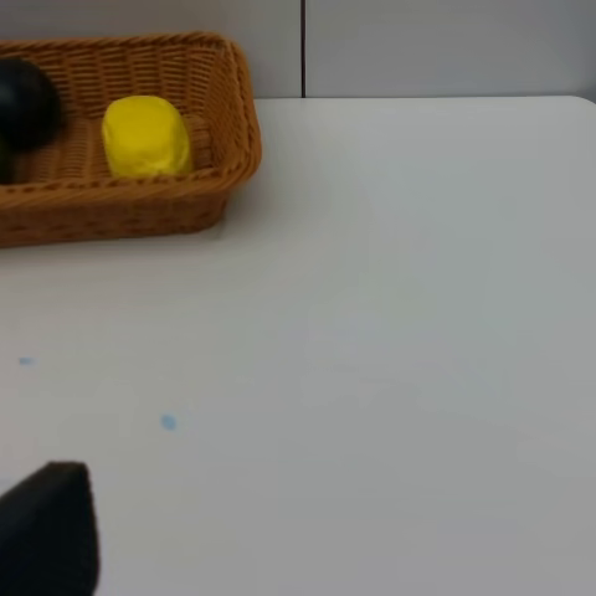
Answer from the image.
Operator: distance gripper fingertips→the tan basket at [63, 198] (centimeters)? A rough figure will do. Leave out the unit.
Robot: 41
